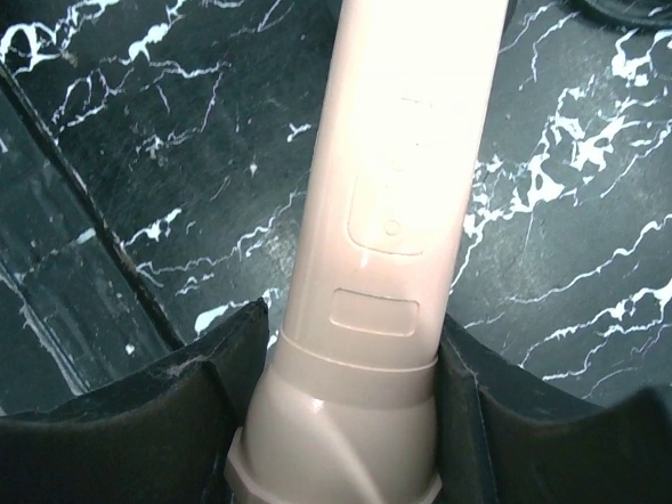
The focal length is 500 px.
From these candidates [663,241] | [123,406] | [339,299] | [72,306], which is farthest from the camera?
[72,306]

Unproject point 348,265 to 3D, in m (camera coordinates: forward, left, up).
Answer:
(0.099, -0.003, -0.003)

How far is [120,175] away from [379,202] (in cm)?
25.9

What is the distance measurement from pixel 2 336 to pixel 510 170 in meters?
0.34

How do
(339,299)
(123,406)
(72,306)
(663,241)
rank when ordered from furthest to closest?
(72,306) > (663,241) > (339,299) > (123,406)

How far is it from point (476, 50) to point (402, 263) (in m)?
0.05

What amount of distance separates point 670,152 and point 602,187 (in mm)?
44

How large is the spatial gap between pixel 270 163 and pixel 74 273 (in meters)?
0.14

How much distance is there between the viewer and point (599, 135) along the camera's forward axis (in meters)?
0.28

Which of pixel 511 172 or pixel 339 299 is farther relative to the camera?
pixel 511 172

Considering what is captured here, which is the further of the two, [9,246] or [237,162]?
[9,246]

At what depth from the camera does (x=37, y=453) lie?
48 millimetres

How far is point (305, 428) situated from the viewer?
9.7 centimetres

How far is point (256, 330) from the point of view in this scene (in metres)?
0.13

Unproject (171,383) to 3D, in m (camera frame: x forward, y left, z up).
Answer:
(0.086, 0.028, -0.023)

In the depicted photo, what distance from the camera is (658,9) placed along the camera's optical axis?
0.27m

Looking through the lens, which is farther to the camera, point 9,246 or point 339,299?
point 9,246

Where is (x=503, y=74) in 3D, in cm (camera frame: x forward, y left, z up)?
(28.3, -9.8, 10.4)

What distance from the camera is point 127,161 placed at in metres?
0.31

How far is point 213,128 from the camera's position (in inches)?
11.96

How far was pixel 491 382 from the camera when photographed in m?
0.08

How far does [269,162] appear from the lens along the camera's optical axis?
30.3 centimetres

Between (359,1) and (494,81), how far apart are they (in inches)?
8.26
